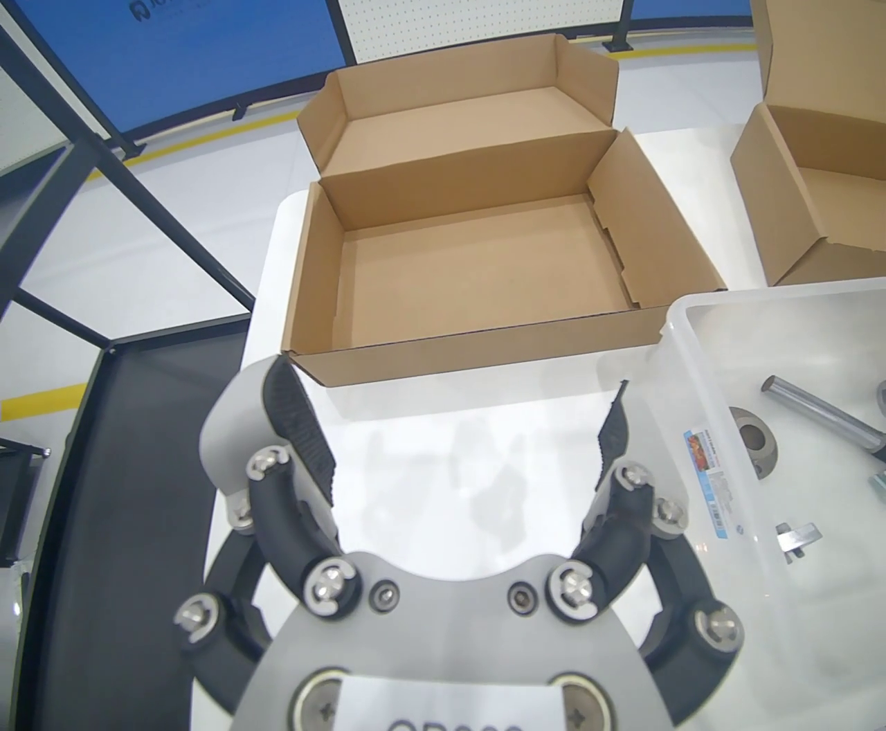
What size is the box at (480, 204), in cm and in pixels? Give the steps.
True size: about 31.7 cm
Endpoints: (302, 229), (660, 180)
Apparent size = sqrt((660 - 302)^2 + (229 - 180)^2) = 361 px
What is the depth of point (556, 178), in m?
0.353
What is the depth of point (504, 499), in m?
0.244
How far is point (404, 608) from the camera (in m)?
0.062
